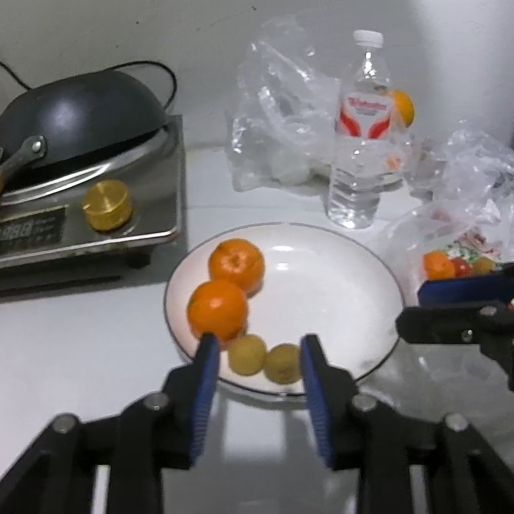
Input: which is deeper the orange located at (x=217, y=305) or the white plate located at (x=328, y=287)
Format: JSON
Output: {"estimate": "white plate"}
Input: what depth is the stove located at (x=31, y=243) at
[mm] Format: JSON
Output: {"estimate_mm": 213}
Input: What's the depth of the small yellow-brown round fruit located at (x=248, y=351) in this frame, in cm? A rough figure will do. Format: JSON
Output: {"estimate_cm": 19}
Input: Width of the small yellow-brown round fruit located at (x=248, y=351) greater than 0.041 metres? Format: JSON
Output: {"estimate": false}
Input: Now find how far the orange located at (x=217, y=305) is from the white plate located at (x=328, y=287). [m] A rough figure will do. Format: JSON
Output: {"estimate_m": 0.11}
